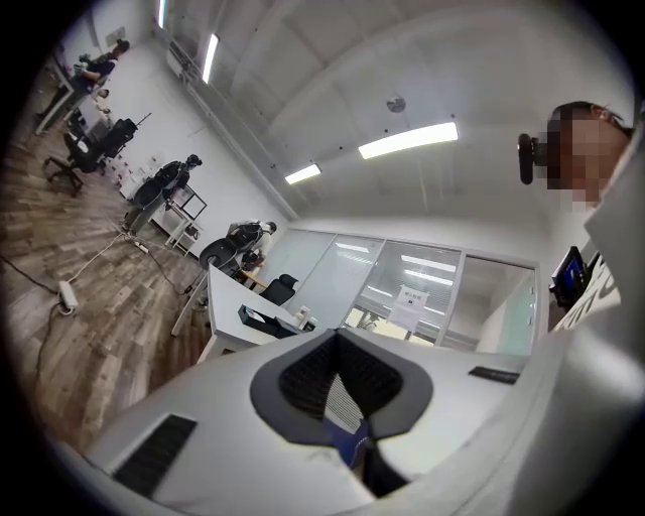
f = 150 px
How far away does the point at <461, 280> sit from the point where this was shot in cm? Tell me briefly.
=> Estimated at 136 cm.
The point at <286, 211> and the point at <247, 224>: distance in cm? Tell me briefly.
=> Around 305 cm, point to point.
Tell me how far into the scene the point at <366, 272> sits, measured from the camera. (in cm) Answer in a sentence.
=> It's roughly 213 cm from the lens.
Report the depth value at the point at <247, 224>. (in cm) Answer in a sentence.
=> I'd say 178 cm.
Could you check which is nearer to the camera, the point at <286, 165> or the point at <417, 246>? Answer in a sentence.
=> Pretty sure it's the point at <417, 246>.
Any idea how far the point at <417, 246> is from the point at <461, 280> in cm? Tell me briefly.
=> 74 cm
Camera distance of the point at <286, 211> in cm? Tell me briefly.
=> About 464 cm.
